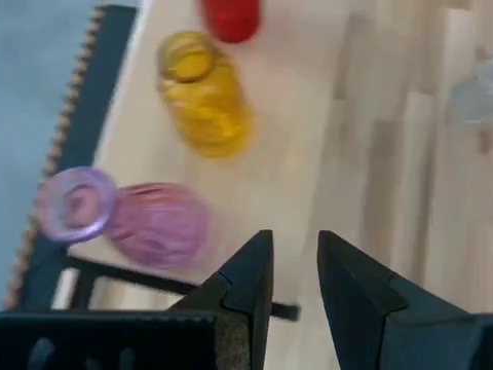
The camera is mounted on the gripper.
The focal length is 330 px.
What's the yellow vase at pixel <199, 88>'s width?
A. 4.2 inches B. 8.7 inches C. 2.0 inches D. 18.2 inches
C.
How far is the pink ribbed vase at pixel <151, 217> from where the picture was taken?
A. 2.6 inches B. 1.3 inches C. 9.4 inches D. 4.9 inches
C.
